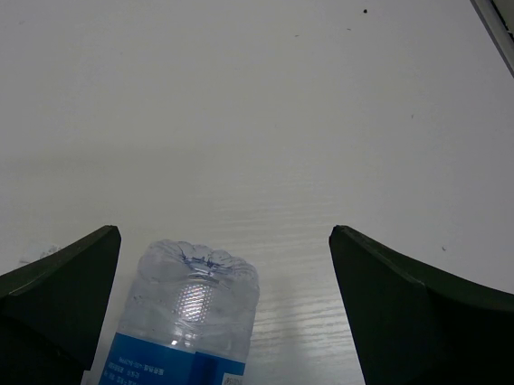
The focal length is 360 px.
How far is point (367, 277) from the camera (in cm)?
11.2
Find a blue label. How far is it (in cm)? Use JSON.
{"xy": [143, 369], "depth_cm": 13.7}
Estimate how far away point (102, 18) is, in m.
0.30
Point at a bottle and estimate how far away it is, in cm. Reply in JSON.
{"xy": [181, 342], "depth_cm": 14.3}
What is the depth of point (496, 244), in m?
0.22
